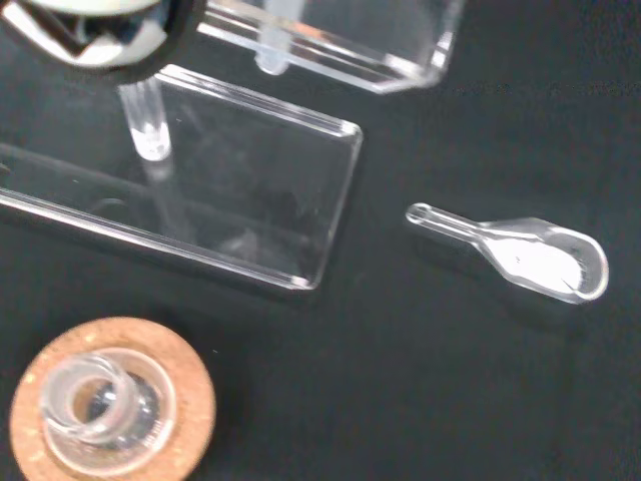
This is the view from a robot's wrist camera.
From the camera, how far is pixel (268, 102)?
about 12.9 in
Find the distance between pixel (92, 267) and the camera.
about 11.4 in
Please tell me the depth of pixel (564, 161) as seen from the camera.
about 13.6 in
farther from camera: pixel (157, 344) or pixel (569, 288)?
pixel (569, 288)
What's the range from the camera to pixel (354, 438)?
about 11.2 in
